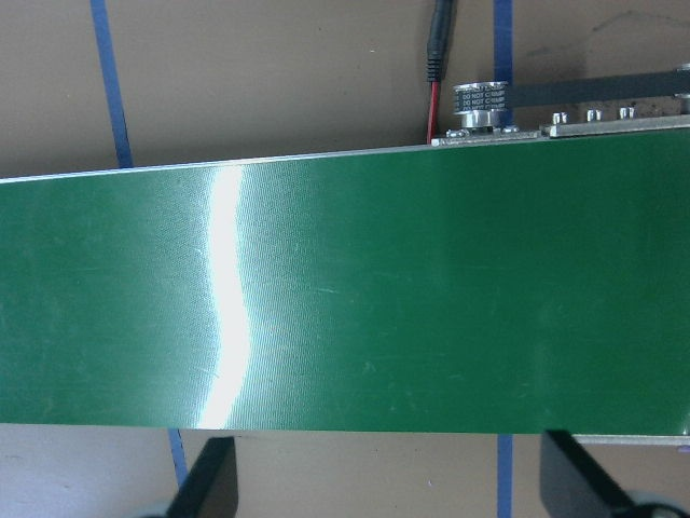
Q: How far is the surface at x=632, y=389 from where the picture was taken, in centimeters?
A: Maybe 24.4 centimeters.
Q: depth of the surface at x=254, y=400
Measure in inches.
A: Maybe 11.0 inches.
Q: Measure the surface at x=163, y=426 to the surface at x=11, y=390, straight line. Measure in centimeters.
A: Around 10.1 centimeters.
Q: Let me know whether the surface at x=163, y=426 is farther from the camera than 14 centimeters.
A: yes
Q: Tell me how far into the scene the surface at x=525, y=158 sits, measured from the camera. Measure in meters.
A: Approximately 0.224 meters.
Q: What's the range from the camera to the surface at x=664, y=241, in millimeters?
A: Roughly 225 millimeters.
